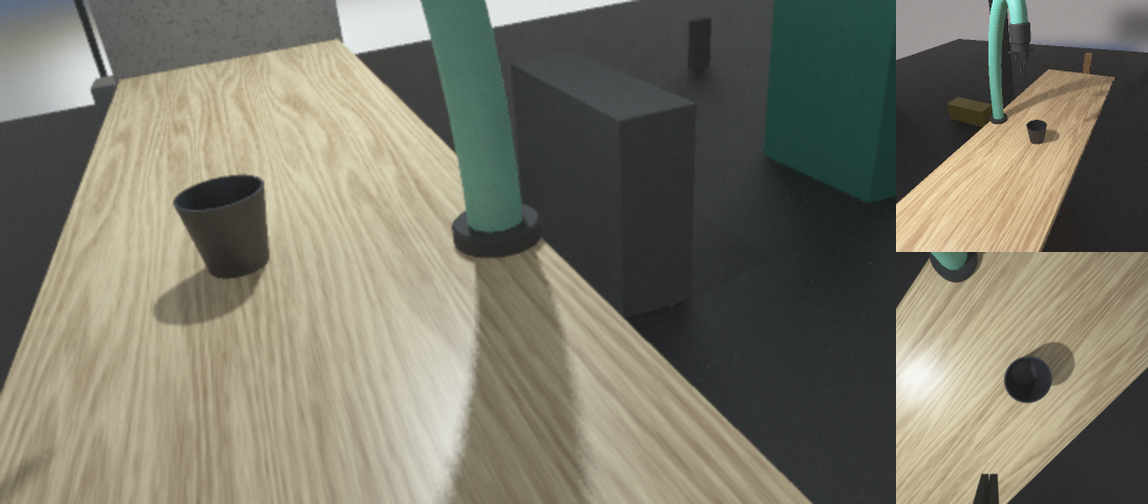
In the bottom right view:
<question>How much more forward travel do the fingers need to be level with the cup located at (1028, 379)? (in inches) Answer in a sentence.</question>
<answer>To be level with the cup located at (1028, 379), the gripper must still advance 12.7 in.</answer>
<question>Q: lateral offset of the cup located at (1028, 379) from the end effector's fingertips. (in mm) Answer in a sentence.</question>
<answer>In the left-right direction, the cup located at (1028, 379) is displaced from the claw by 63 mm right.</answer>
